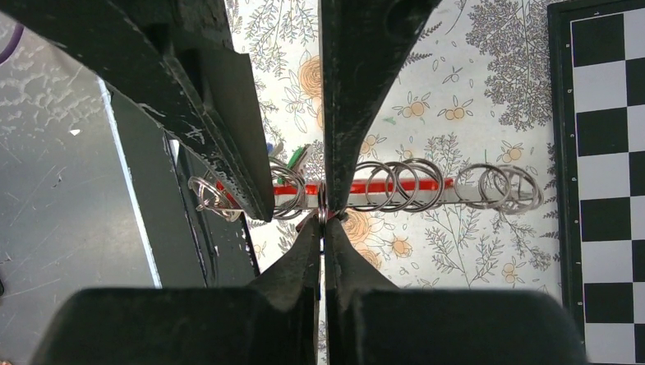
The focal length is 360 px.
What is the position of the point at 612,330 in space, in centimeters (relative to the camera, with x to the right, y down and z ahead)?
(24.4, 12.4, 29.4)

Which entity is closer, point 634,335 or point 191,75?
point 191,75

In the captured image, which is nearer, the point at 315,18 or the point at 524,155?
the point at 524,155

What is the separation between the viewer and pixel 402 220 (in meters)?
0.342

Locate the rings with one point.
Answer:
(401,186)

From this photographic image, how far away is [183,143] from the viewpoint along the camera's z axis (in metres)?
0.088

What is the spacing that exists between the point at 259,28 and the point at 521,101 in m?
0.254

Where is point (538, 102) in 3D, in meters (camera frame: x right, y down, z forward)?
(0.187, -0.069, 0.303)

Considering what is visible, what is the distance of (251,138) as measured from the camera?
109 millimetres

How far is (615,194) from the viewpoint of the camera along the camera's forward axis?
281mm

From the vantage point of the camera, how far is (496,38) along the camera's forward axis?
0.999 feet

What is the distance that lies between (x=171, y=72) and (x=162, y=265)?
39.2 centimetres

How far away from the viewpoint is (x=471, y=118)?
1.041 ft

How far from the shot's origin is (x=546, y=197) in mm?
311

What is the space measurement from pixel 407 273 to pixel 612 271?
6.62 inches

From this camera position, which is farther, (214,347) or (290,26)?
(290,26)

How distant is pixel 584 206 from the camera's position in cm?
28.8
